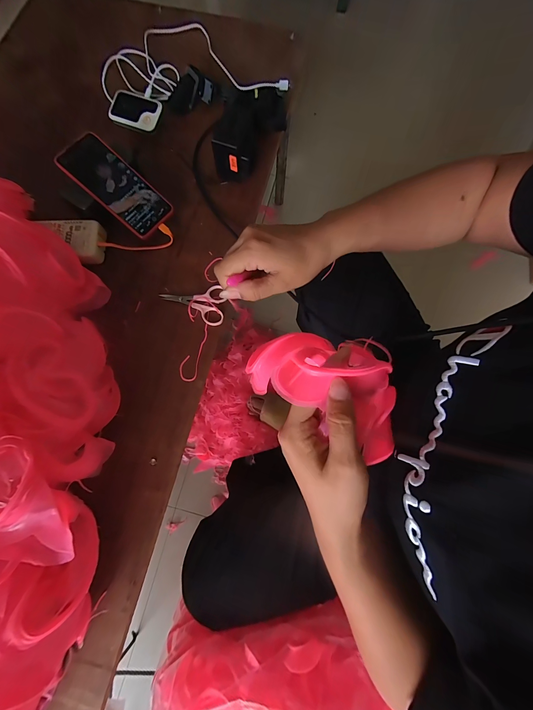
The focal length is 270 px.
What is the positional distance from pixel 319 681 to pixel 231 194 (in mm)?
783

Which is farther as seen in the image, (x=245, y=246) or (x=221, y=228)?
(x=221, y=228)

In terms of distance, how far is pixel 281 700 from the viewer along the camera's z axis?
1.222 ft

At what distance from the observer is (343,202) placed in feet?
3.595

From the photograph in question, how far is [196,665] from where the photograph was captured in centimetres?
42.6

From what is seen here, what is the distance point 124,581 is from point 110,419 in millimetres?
215

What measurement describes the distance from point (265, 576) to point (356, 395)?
0.438m

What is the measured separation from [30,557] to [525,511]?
432 millimetres

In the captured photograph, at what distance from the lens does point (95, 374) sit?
1.152 ft

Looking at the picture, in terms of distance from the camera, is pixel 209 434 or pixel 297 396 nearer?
pixel 297 396

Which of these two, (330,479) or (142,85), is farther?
(142,85)

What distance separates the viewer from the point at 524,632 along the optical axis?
0.145 m

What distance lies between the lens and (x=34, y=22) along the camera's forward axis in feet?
1.743

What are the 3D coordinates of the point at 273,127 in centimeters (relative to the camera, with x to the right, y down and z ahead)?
(1.2, -41.1, 49.0)

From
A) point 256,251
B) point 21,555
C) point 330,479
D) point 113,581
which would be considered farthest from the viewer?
point 113,581

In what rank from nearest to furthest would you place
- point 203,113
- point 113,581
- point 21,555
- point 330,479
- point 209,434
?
point 330,479
point 21,555
point 113,581
point 203,113
point 209,434

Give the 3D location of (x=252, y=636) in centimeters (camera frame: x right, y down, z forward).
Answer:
(-2.3, 46.8, 45.1)

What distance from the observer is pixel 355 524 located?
198mm

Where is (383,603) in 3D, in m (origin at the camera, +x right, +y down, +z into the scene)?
(0.094, 0.199, 0.218)

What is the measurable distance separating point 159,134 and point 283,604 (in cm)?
85.5

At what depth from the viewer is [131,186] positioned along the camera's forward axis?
432 mm

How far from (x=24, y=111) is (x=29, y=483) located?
0.701 metres

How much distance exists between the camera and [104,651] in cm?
34.5
